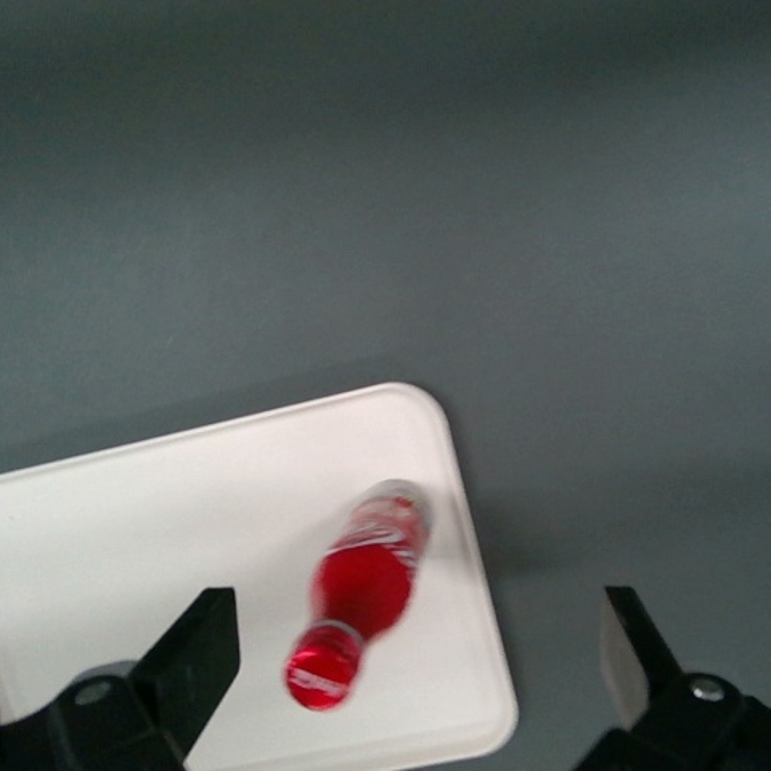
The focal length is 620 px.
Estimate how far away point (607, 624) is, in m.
0.127
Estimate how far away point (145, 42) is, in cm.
38.1
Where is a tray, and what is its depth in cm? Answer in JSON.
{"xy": [124, 548], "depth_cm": 42.2}
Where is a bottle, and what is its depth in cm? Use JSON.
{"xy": [363, 591], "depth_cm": 27.0}
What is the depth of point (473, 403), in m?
0.399
